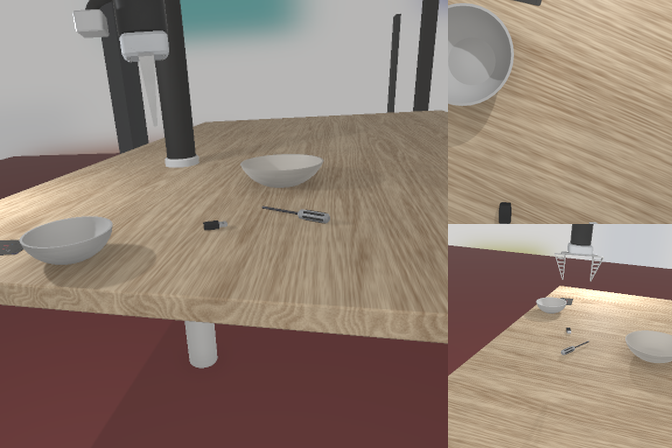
What's the length of the vector from the point at column 656, row 156 to the plug @ column 504, row 213? Reply in plain English.
Answer: About 0.196 m, straight-line.
What depth would a depth sensor at the camera report for the point at column 490, row 138? Reply in plain English.
Answer: 0.256 m.
Estimate the camera's range to the plug @ column 504, row 213. Reply in plain English.
Answer: Somewhere near 0.248 m.
Now find how far the bowl @ column 462, row 54 is from the point at column 464, row 80. Reply in plain English.
Answer: Looks like 0.032 m.
Could you estimate how far the bowl @ column 462, row 54 is from the camera? Reply in plain English.
Answer: That's 0.248 m.
